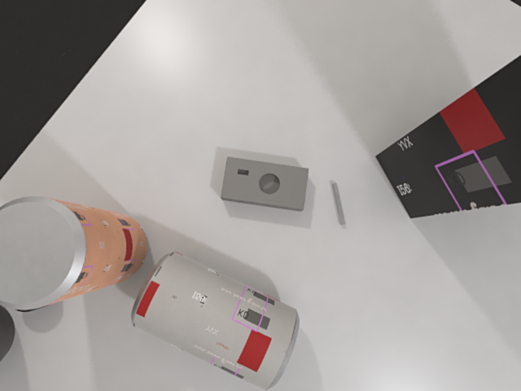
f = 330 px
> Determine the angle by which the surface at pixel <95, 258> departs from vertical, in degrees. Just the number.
0
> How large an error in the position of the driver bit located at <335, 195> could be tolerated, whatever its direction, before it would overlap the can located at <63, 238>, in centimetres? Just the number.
18
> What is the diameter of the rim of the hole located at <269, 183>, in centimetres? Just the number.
2
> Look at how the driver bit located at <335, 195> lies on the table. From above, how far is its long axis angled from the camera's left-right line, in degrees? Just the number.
80
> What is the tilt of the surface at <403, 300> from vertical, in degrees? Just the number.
90
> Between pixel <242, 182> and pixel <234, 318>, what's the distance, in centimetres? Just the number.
12
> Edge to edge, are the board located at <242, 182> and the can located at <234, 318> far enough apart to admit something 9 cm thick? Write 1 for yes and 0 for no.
0
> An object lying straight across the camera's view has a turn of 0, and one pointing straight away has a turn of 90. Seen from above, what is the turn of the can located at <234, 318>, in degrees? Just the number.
25
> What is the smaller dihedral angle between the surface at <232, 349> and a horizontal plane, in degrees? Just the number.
15
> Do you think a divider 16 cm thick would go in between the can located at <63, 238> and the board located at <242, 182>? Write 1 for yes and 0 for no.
0
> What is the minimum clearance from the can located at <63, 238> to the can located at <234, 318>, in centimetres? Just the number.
2
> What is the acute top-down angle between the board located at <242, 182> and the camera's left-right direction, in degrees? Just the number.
8
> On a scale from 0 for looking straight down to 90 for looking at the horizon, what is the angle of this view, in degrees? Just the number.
8
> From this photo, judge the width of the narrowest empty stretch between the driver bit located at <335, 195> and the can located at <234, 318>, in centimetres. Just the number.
9
